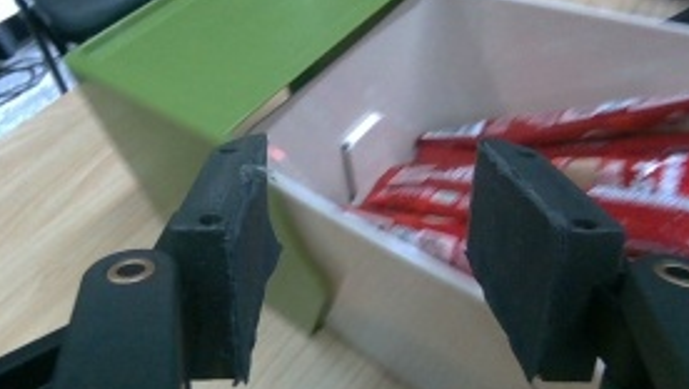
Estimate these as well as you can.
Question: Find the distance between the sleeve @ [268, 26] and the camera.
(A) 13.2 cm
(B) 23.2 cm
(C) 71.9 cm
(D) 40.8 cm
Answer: B

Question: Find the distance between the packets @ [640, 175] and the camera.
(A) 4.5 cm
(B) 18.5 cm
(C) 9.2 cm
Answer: B

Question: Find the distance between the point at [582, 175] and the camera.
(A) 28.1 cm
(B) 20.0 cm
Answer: B

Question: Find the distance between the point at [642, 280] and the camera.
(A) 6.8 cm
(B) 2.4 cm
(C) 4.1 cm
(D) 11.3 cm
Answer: A

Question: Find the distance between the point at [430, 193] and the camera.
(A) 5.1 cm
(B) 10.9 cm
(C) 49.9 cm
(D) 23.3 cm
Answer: D

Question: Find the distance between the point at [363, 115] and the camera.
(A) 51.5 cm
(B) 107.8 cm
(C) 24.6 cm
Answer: C

